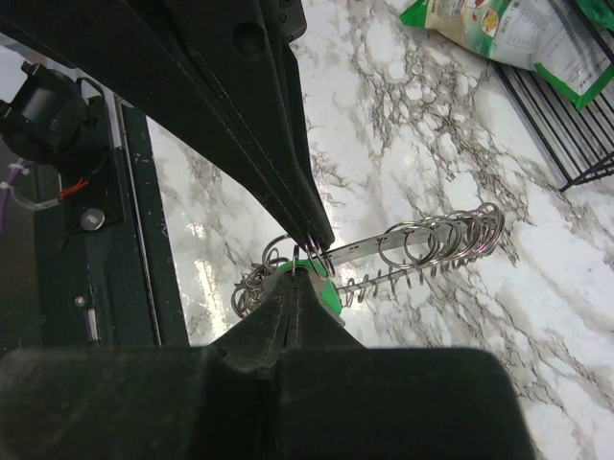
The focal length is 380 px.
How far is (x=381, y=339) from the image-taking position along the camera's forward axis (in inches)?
16.09

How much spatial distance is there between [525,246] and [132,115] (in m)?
0.538

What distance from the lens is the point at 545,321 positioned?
1.329 ft

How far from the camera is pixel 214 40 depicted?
0.288 ft

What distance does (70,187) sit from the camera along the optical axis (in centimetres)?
48.2

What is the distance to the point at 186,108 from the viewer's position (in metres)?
0.098

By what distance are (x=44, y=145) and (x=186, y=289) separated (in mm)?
214

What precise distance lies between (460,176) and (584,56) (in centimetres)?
17.4

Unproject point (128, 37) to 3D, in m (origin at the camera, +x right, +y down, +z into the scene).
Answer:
(-0.039, -0.042, 0.080)

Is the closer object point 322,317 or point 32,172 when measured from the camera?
point 322,317

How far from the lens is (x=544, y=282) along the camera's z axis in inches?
16.47

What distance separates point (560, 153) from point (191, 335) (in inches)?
19.60

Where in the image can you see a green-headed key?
(326, 292)

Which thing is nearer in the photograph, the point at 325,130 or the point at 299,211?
the point at 299,211

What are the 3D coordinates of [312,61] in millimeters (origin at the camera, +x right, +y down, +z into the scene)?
(4, -243, 535)

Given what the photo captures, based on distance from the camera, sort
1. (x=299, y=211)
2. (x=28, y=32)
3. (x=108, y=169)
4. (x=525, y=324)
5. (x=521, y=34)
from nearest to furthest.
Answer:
(x=28, y=32) → (x=299, y=211) → (x=525, y=324) → (x=521, y=34) → (x=108, y=169)

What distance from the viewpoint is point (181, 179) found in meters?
0.486

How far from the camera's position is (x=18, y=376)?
3.2 centimetres
